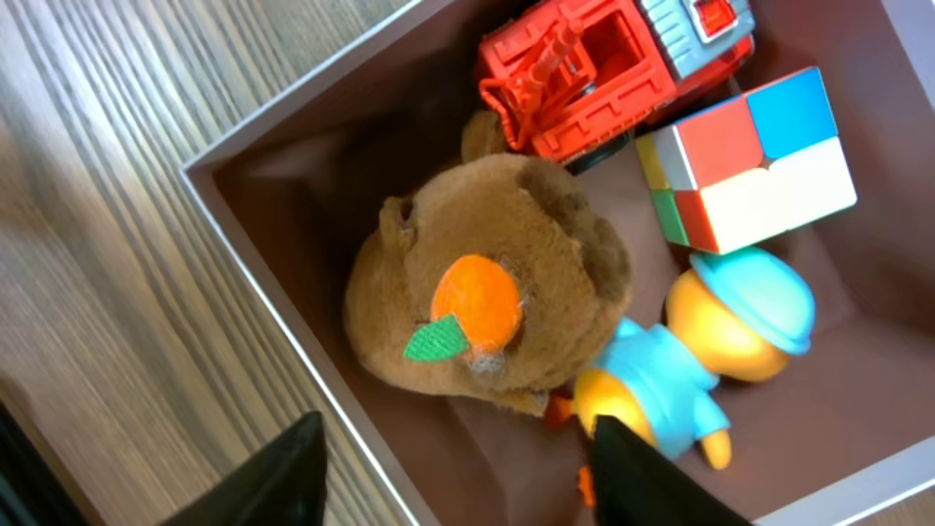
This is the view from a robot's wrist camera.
**With only leftward moves allowed in the camera's view, which of the coloured cube near (745,165) or the brown plush toy should be moved to close the gap between them?**
The coloured cube

**If a finger tracing straight across the picture must touch the coloured cube near (745,165) before the brown plush toy, does it start from the left or right?**
Right

**Tearing strips off a print of this image starting at its top, which of the coloured cube near (745,165) or the brown plush toy is torn away first?**
The coloured cube

